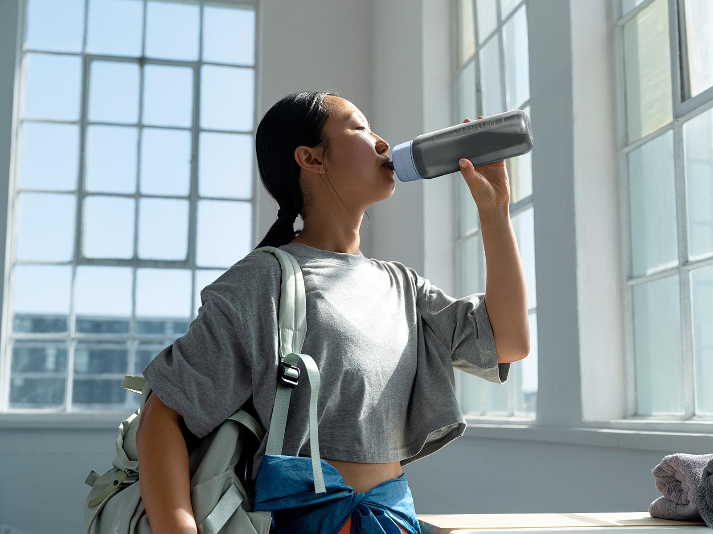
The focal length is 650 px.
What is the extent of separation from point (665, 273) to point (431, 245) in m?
1.29

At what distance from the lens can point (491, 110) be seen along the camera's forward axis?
2473 mm

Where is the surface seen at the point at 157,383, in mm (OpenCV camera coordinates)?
(-220, 129, 718)

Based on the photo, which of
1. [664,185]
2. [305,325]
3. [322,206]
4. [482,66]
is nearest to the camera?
[305,325]

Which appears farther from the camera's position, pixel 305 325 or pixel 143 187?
pixel 143 187

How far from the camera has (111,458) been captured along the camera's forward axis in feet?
9.95

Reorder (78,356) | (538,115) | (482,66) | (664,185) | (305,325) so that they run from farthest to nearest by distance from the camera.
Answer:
1. (78,356)
2. (482,66)
3. (538,115)
4. (664,185)
5. (305,325)

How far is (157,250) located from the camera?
3443 millimetres

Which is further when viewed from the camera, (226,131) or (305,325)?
(226,131)

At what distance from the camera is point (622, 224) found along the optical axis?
5.43 ft

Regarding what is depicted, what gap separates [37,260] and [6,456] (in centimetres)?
96

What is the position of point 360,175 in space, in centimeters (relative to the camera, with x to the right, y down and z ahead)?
(1, -13, 89)

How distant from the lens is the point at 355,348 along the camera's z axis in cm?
79

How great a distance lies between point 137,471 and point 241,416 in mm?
154

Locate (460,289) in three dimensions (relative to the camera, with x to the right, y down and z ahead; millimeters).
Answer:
(431, 94, 2695)

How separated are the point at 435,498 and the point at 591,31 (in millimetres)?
1765

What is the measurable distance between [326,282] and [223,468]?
260mm

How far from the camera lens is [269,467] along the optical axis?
2.29 feet

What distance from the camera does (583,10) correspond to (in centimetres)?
173

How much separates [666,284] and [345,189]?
0.95 metres

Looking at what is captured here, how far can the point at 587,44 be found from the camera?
5.63 ft

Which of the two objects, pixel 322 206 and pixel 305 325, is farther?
pixel 322 206

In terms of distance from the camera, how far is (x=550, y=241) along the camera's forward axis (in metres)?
1.76
